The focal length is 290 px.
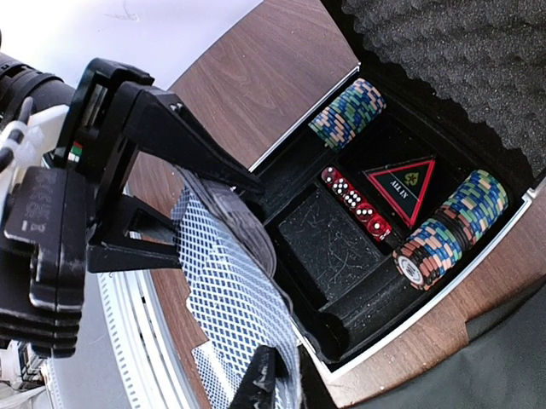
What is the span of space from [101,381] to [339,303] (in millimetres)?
441

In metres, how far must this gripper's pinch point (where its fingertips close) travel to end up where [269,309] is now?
0.021

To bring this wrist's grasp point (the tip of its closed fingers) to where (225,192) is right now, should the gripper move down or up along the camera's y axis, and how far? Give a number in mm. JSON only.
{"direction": "up", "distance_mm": 59}

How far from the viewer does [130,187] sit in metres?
0.462

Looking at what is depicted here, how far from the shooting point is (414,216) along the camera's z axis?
218mm

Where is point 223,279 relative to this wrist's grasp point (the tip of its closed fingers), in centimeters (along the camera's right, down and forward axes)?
(-2.4, -2.3, 2.3)

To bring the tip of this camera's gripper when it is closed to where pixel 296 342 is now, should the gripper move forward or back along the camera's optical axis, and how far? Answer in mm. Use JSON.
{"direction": "back", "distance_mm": 17}

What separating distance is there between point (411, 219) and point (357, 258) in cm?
5.7

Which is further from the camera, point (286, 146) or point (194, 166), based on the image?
point (286, 146)

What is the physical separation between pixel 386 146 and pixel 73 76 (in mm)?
574

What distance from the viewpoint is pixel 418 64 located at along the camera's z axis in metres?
0.187

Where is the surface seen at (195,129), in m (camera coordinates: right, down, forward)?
(-0.046, -0.041, 0.156)

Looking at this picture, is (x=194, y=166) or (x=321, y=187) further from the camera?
(x=321, y=187)

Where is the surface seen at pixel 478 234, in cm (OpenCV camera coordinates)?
(14.1, 2.3, 16.9)

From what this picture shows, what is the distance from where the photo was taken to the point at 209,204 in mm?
118

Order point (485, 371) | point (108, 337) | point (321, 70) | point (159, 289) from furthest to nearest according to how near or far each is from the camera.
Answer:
point (108, 337), point (159, 289), point (321, 70), point (485, 371)

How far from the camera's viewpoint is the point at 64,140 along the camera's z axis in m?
0.098

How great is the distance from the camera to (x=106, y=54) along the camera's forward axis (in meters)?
0.444

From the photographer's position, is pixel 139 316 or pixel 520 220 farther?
pixel 139 316

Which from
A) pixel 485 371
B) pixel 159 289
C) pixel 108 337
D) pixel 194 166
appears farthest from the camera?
pixel 108 337

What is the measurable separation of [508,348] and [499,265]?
6.7 centimetres

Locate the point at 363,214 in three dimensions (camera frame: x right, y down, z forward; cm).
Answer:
(7.2, 1.0, 23.3)

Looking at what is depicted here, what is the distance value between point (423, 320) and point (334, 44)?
0.329 metres

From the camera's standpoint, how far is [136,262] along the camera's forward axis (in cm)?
13.3

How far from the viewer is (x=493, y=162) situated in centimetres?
17.0

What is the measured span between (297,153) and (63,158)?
22.0 cm

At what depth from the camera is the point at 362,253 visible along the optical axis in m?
0.237
